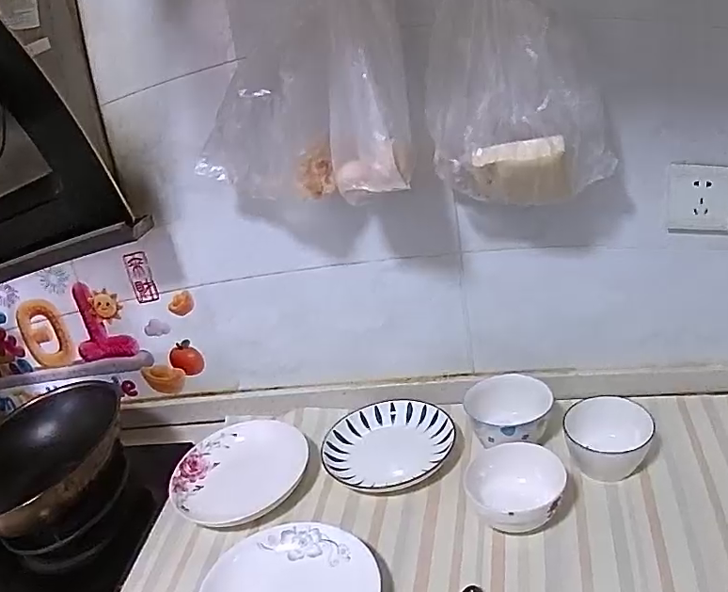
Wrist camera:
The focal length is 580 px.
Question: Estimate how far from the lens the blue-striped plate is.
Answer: The camera depth at the blue-striped plate is 76.3 centimeters.

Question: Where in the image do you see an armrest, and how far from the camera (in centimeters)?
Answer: There isn't an armrest in this view.

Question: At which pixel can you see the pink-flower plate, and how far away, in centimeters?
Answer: x=239, y=471, 78.1 centimeters

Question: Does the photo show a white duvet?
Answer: No

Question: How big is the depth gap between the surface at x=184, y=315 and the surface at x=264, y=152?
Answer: With the surface at x=264, y=152 set to zero depth, the surface at x=184, y=315 sits at 21.3 centimeters.

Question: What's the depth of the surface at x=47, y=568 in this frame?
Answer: The camera is separated from the surface at x=47, y=568 by 65.0 centimeters.

